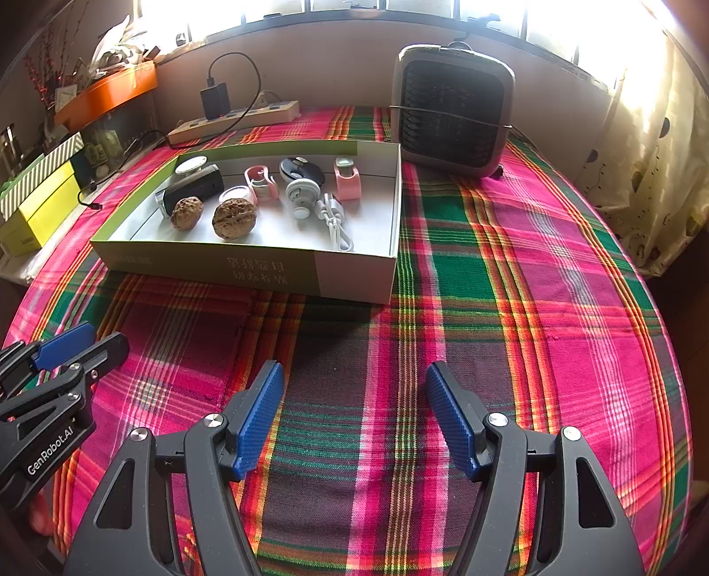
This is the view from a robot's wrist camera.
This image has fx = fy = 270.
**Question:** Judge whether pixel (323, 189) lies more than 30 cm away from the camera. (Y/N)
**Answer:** N

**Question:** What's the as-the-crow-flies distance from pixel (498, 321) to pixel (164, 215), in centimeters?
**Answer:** 27 cm

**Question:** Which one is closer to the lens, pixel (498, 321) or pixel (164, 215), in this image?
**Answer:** pixel (498, 321)

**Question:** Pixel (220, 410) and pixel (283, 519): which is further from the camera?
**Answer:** pixel (220, 410)

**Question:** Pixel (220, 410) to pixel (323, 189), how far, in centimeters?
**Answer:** 18 cm

